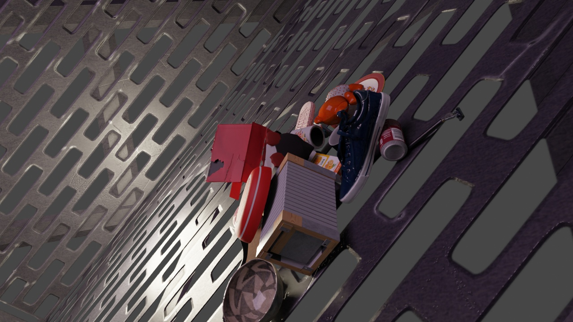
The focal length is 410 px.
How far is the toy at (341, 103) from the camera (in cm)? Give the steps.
Opposite edges: (352, 83), (328, 125)
True size across the line of sight ≈ 15.4 cm
Apparent size = sqrt((352 - 328)^2 + (125 - 83)^2) = 48 px
Distance from the camera = focal length * true size / apparent size = 410 * 15.4 / 48 = 131.5 cm
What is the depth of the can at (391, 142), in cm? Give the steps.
Opposite edges: (386, 119), (399, 160)
True size across the line of sight ≈ 10.7 cm
Apparent size = sqrt((399 - 386)^2 + (160 - 119)^2) = 43 px
Distance from the camera = focal length * true size / apparent size = 410 * 10.7 / 43 = 102.0 cm
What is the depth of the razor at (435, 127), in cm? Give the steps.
Opposite edges: (408, 147), (462, 111)
True size across the line of sight ≈ 15.1 cm
Apparent size = sqrt((462 - 408)^2 + (147 - 111)^2) = 65 px
Distance from the camera = focal length * true size / apparent size = 410 * 15.1 / 65 = 95.2 cm
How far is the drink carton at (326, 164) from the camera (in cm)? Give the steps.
Opposite edges: (312, 153), (340, 177)
True size across the line of sight ≈ 10.5 cm
Apparent size = sqrt((340 - 312)^2 + (177 - 153)^2) = 37 px
Distance from the camera = focal length * true size / apparent size = 410 * 10.5 / 37 = 116.4 cm
